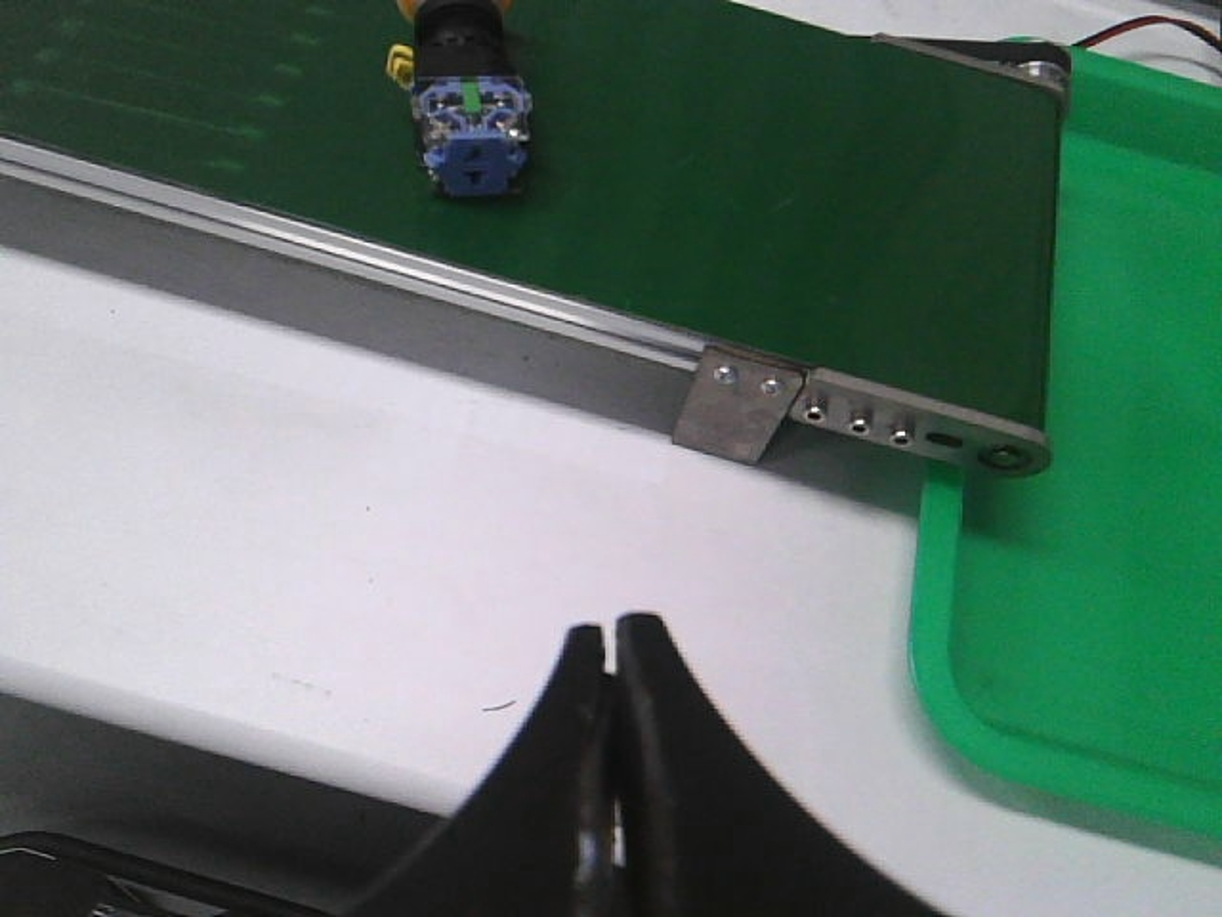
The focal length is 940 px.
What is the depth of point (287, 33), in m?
0.331
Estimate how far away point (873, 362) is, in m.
0.300
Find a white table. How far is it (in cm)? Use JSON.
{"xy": [287, 516], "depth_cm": 32.7}
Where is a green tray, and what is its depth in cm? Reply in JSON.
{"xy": [1072, 631], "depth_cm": 34.1}
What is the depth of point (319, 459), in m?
0.338
